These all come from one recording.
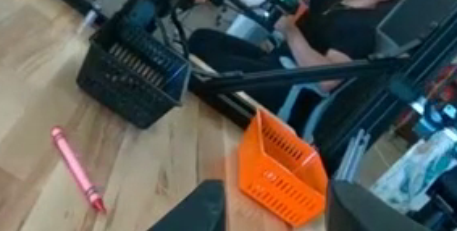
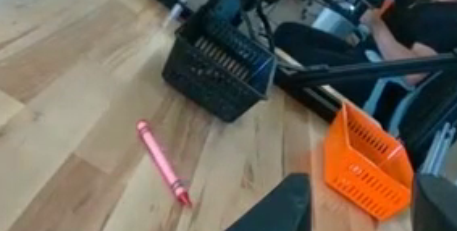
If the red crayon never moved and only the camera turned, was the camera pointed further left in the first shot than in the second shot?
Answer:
No
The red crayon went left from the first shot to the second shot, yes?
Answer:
No
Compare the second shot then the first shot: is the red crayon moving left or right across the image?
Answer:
Left
